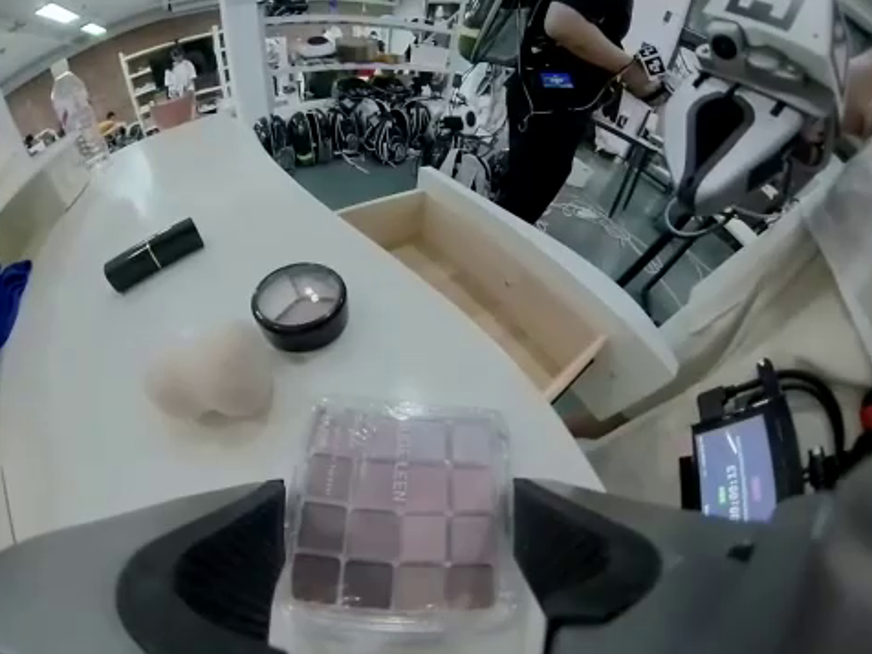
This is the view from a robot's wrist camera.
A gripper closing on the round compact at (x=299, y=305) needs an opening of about 4.6 cm.
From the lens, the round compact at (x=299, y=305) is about 13.3 cm away.
